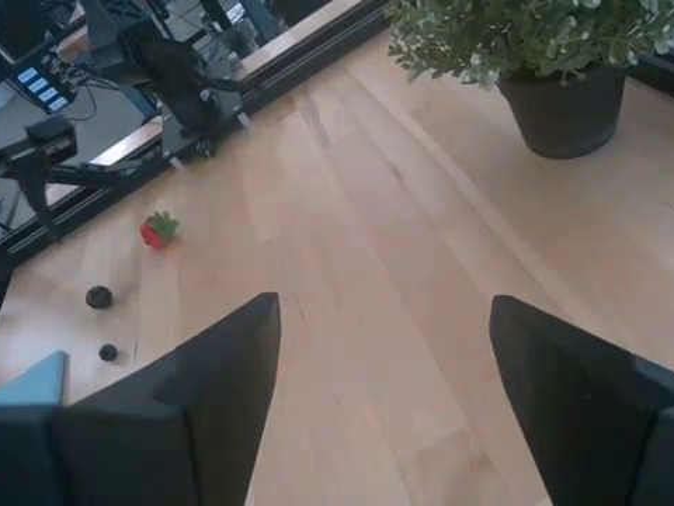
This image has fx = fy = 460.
the surface at (267,76) camera range ... 0.62 metres
the surface at (259,314) vs the surface at (560,179) farther ... The surface at (560,179)
excess range of the surface at (377,70) relative to the surface at (593,184) ... 0.22 metres
the surface at (393,155) or the surface at (653,155) farther away ... The surface at (393,155)
straight-line distance the surface at (393,155) to the surface at (593,184) ... 0.17 metres
